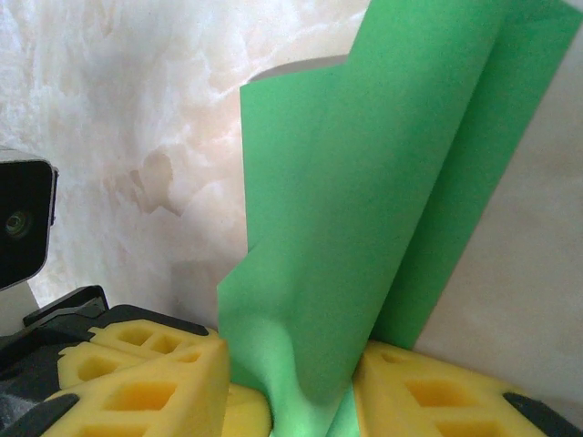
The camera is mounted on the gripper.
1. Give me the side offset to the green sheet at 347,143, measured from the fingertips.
right by 1.1 cm
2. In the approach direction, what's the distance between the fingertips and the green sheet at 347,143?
0.5 cm
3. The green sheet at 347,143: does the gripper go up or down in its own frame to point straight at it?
up
